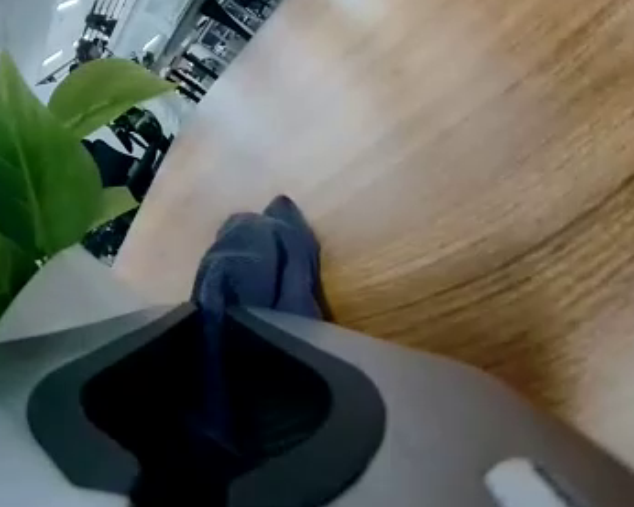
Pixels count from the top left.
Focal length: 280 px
How far away does point (x=273, y=182) sit from the point where this was shot? Use cm. -> It's roughly 22.8 cm from the lens.
Depth estimate for point (x=409, y=172), please. Use cm. -> Looks like 13.8 cm.
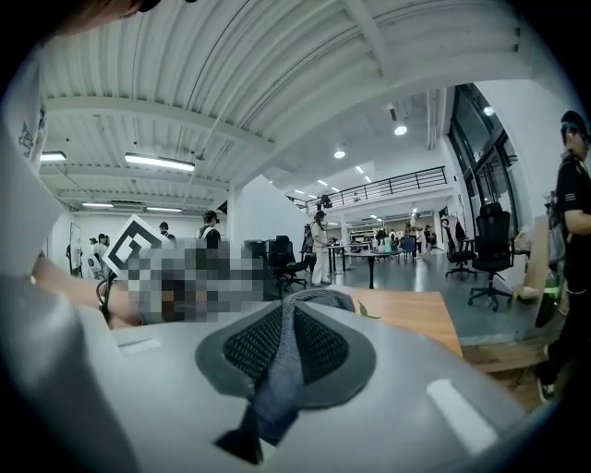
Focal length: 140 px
How far away does point (x=301, y=125) sit from the point where this was shot? Use cm. -> It's roughly 164.7 cm from the lens.
Depth estimate for point (x=294, y=145), please. Use cm. -> Looks like 189.4 cm.
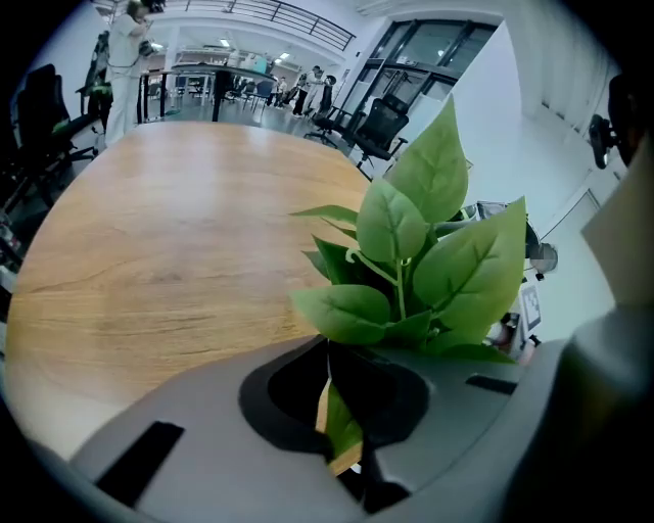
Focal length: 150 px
How far away does point (x=279, y=181) sit from the point where this was shot? Use cm. -> It's roughly 35.4 cm from the lens.
Depth estimate for point (x=192, y=223), please. Use cm. -> Looks like 19.2 cm.
